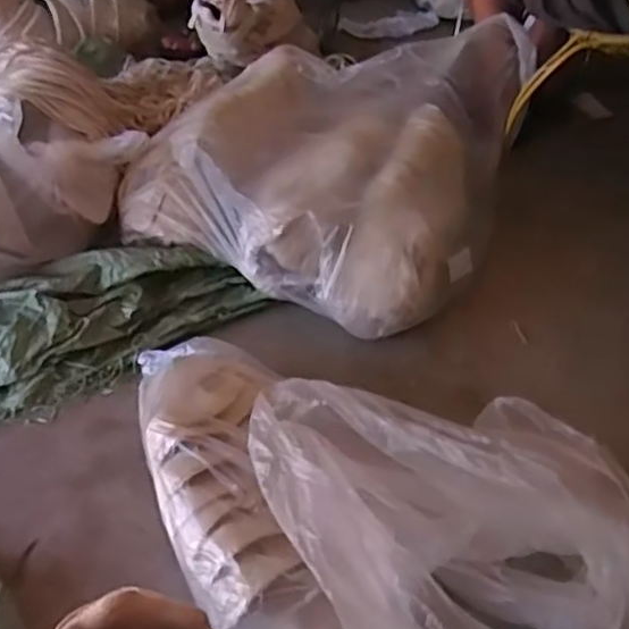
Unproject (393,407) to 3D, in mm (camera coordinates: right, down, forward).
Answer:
(79, 92, 718)

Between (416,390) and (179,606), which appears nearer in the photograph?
(179,606)

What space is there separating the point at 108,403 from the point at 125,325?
118 mm

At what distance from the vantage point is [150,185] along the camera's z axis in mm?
1107

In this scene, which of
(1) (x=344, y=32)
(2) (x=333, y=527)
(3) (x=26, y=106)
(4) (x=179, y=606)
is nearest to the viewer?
(4) (x=179, y=606)

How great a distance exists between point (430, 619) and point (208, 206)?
70.1 cm

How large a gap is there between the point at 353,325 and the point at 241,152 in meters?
0.321

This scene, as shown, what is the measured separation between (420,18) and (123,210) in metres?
0.957

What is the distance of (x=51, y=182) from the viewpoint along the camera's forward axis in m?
1.091

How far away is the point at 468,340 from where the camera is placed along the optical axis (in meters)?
1.043

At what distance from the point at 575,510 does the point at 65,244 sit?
0.838 metres

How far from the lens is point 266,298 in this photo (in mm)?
1087

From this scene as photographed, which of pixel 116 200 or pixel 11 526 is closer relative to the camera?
pixel 11 526

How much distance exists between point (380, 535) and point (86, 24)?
1.324 metres

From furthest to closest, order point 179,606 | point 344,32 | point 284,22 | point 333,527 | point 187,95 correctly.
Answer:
1. point 344,32
2. point 284,22
3. point 187,95
4. point 333,527
5. point 179,606

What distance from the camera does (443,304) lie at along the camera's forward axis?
3.436 feet

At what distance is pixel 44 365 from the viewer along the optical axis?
1004 mm

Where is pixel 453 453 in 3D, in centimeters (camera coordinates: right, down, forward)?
(12.5, 12.5, 64.8)

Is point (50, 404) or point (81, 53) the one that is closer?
point (50, 404)

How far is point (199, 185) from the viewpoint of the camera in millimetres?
1077

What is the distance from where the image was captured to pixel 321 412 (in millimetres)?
715

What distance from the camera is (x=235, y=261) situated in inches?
41.50

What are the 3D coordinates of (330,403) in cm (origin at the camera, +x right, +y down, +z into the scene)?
(1.6, 8.8, 71.0)
